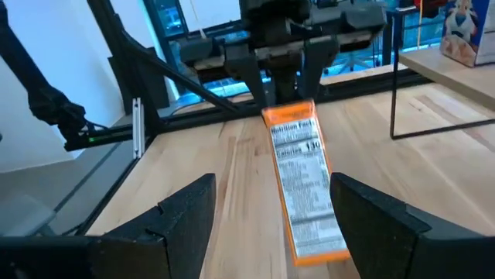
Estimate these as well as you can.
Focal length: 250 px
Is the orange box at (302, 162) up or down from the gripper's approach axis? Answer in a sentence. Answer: The gripper should go down.
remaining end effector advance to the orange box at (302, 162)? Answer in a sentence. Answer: It's 74 mm.
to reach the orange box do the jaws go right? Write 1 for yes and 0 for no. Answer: 1
